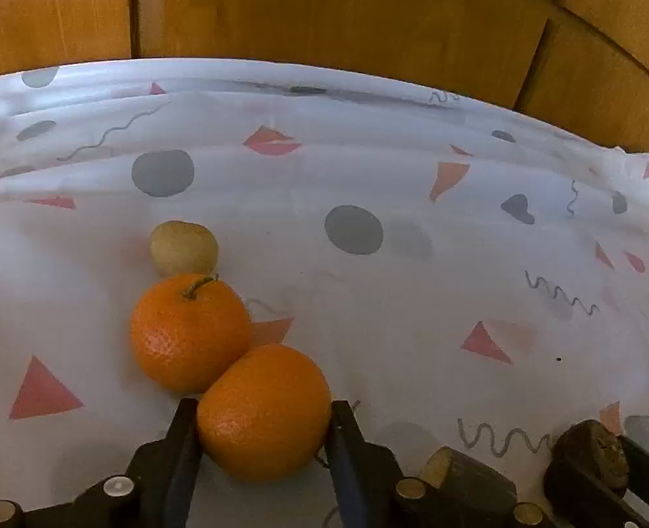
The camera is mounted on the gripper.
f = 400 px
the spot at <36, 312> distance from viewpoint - 4.8 inches
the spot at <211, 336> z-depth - 4.3 inches
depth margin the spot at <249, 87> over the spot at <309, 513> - 7.5 inches
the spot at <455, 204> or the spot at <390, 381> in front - The spot at <390, 381>
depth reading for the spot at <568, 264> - 9.5 inches
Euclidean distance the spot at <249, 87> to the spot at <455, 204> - 7.1 inches
